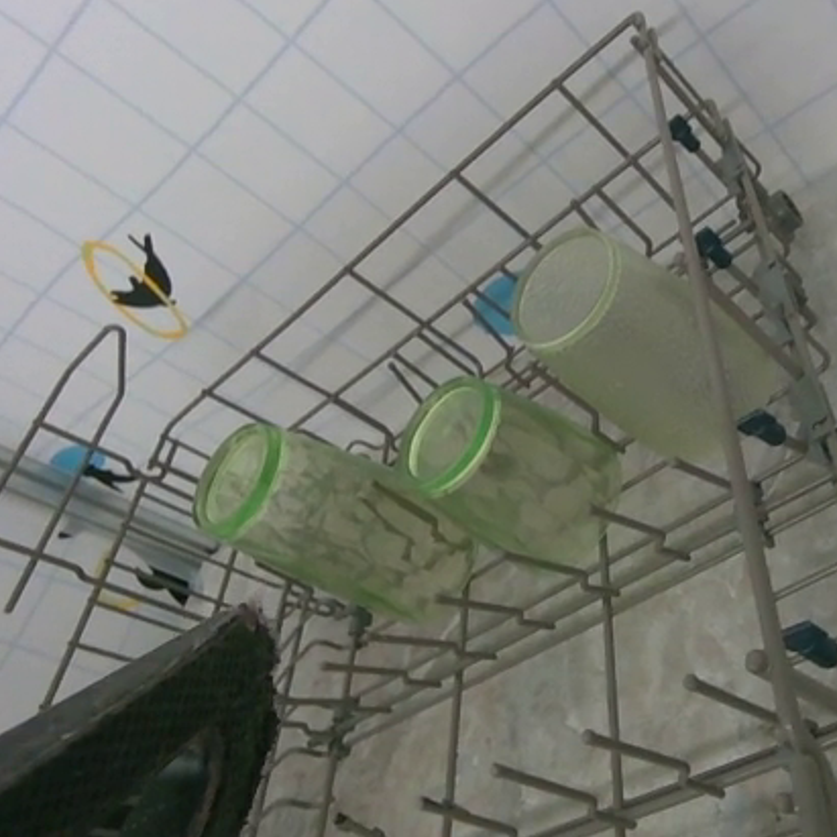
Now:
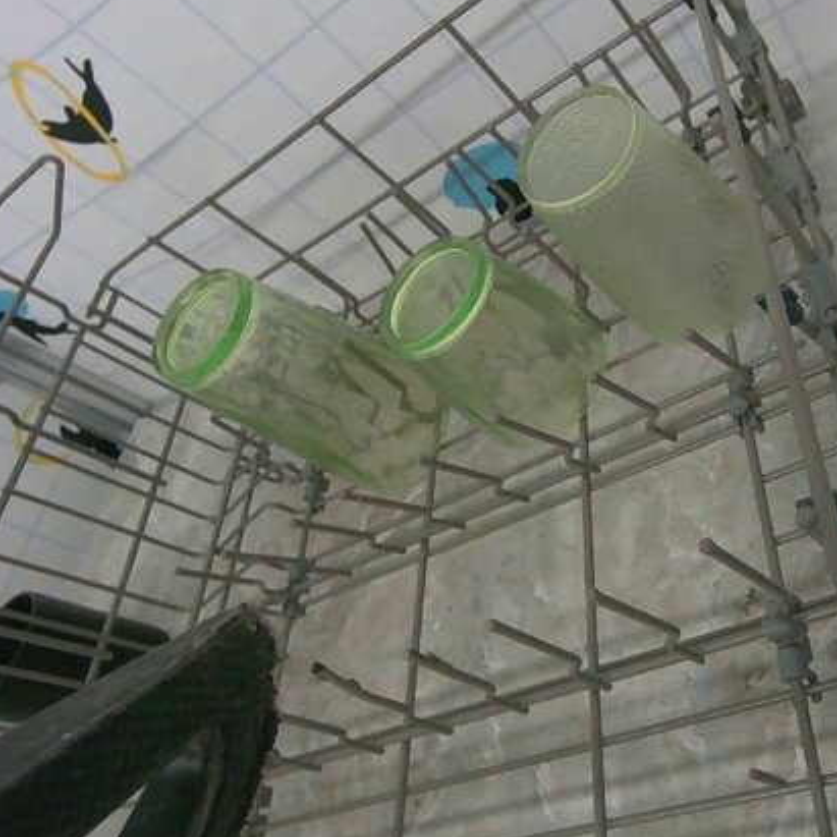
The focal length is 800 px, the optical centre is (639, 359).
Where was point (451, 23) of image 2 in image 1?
[460, 173]
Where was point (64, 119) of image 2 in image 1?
[129, 288]
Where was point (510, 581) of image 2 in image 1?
[544, 710]
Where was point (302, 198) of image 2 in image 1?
[344, 339]
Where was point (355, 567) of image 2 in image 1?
[396, 702]
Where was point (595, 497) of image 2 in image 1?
[619, 621]
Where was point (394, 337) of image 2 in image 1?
[412, 476]
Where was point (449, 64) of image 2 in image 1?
[465, 206]
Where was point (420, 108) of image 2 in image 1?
[444, 248]
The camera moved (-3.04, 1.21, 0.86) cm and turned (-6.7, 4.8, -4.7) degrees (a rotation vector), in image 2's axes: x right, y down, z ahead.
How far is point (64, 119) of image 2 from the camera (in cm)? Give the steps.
Same point in image 1: (129, 288)
Lens distortion: too large to triangulate
Depth ≈ 58.9 cm
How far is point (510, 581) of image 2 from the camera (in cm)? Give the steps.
Same point in image 1: (544, 710)
Lens distortion: small
Without the rotation = (544, 710) rotated by (6.7, -4.8, 4.7) degrees = (457, 596)
Shift in x = 457 - 510 = -53 px
Pixels from centre = 457 - 639 = -182 px
Depth = (focal length · move right - pixels from centre · move ahead) / shift = (800 · (-3.04) - (-182) · 0.86) / (-53) = (-2432 - (-156.52)) / (-53) = -2275.48 / (-53) = 42.9 cm
